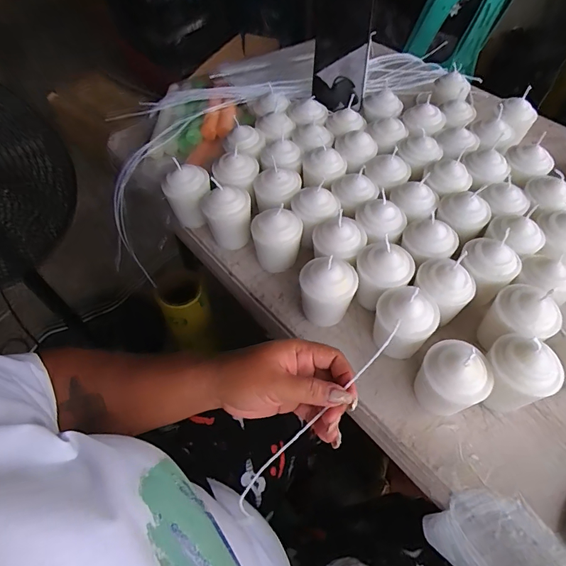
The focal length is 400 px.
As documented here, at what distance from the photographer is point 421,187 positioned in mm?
465

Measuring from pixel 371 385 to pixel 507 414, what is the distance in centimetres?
12.7

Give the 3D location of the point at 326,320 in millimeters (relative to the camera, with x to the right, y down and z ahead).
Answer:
(46, 40, 417)

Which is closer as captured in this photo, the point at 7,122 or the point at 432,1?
the point at 7,122

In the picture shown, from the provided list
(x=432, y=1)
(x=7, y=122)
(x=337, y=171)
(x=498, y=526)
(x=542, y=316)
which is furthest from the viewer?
(x=432, y=1)

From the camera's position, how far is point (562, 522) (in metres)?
0.321

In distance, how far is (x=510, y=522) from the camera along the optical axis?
0.322 meters

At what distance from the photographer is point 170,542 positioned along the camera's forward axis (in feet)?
0.760

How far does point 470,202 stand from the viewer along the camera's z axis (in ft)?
1.476

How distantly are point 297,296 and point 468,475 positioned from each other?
0.795ft

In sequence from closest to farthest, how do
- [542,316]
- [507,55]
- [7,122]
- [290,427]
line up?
[542,316], [290,427], [7,122], [507,55]

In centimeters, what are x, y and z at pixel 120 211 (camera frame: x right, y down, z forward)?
(-26.1, -11.4, 63.5)

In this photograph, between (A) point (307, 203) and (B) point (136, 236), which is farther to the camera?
(B) point (136, 236)

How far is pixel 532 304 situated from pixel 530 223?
0.116m

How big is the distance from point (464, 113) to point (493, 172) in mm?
131

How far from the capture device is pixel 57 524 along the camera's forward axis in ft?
0.650

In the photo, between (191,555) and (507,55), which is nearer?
(191,555)

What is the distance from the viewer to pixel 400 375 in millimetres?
397

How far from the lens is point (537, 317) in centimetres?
35.8

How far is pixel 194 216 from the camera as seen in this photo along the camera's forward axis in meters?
0.502

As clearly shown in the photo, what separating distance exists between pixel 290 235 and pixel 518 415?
28.3 centimetres

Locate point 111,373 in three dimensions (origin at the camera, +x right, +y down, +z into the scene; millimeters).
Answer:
(-153, 80, 351)

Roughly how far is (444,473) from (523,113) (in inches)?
19.64
